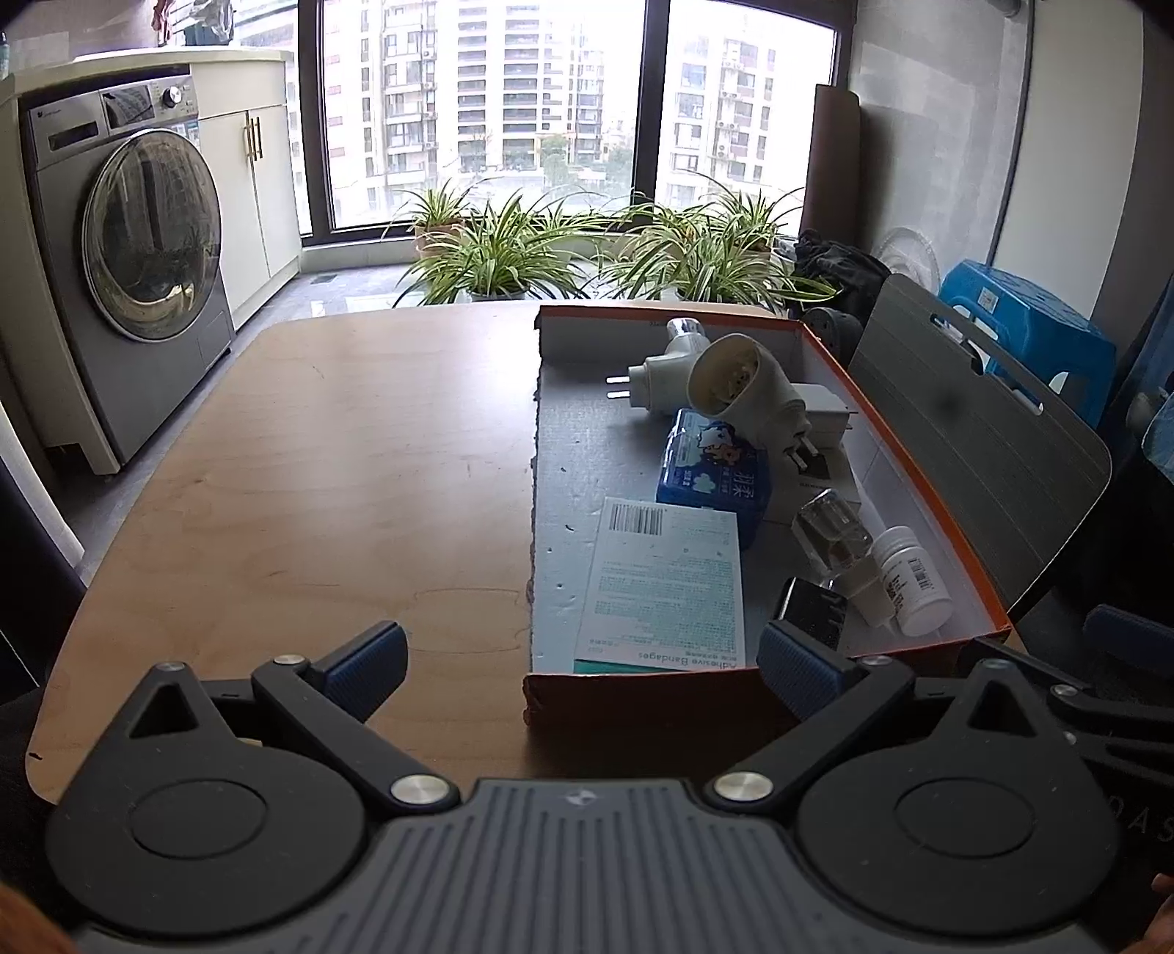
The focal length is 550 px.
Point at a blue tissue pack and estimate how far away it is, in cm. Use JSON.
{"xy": [711, 468], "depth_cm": 28.8}
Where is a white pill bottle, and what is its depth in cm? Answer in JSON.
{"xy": [923, 604], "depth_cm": 22.7}
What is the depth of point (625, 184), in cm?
170.4
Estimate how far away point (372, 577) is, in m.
0.267
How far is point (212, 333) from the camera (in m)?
1.119
